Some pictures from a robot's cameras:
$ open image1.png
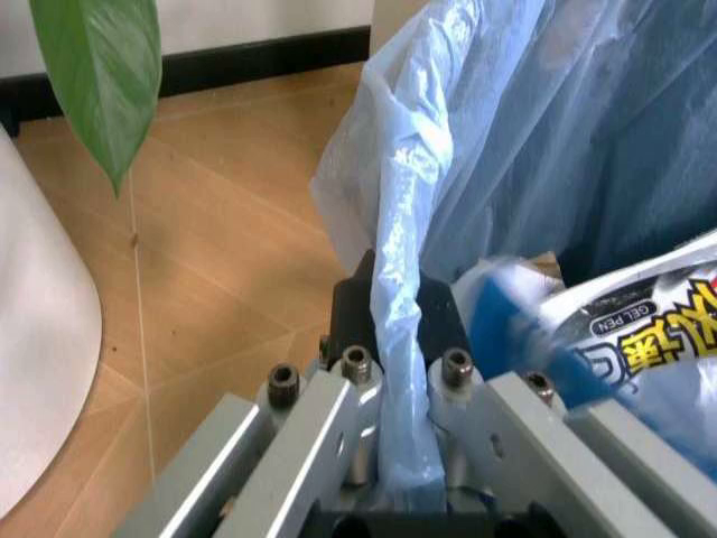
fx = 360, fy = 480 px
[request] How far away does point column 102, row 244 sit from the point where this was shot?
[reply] About 54.2 cm
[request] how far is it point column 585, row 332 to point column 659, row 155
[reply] About 8.0 cm
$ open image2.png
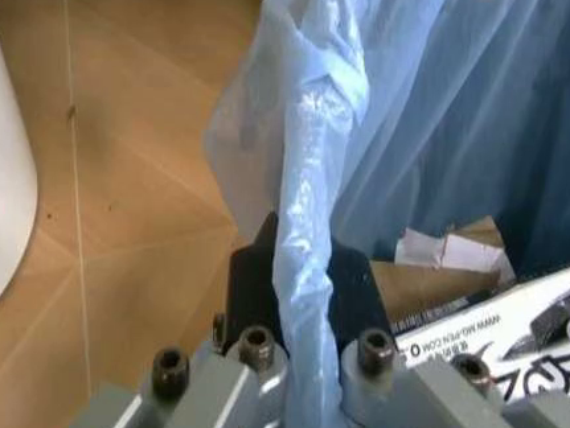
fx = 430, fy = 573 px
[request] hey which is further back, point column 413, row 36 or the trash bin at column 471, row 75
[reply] The trash bin at column 471, row 75
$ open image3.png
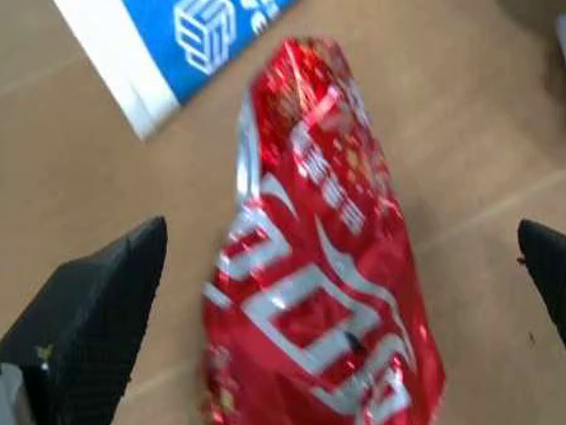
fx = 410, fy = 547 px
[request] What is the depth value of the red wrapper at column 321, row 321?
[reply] About 11.3 cm
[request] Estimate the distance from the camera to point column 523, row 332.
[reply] About 14.6 cm
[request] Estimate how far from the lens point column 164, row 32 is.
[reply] About 18.1 cm
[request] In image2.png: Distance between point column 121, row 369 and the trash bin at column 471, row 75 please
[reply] About 39.7 cm
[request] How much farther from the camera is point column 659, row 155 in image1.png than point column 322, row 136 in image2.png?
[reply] 6.5 cm
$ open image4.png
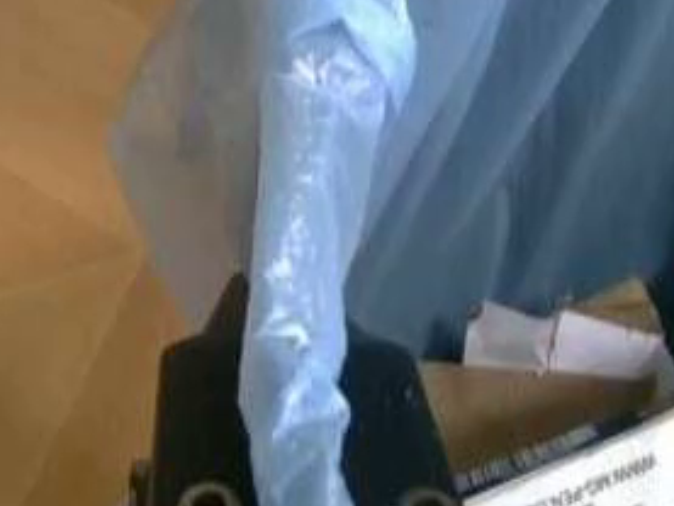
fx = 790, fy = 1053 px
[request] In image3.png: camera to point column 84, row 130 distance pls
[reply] About 21.0 cm
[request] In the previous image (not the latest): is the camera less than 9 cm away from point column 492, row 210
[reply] No
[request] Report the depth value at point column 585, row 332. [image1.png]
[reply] About 15.1 cm
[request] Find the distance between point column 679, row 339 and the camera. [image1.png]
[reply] About 14.4 cm
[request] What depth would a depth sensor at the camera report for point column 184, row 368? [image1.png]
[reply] About 47.6 cm
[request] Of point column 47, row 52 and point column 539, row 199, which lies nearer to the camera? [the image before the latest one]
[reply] Point column 539, row 199
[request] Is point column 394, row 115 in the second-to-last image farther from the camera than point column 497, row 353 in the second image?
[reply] Yes
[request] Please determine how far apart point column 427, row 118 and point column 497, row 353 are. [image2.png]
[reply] About 7.9 cm
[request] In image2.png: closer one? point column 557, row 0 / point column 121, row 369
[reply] Point column 557, row 0
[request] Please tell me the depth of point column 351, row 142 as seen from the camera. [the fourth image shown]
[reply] About 11.0 cm
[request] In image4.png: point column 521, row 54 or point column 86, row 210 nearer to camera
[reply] Point column 521, row 54
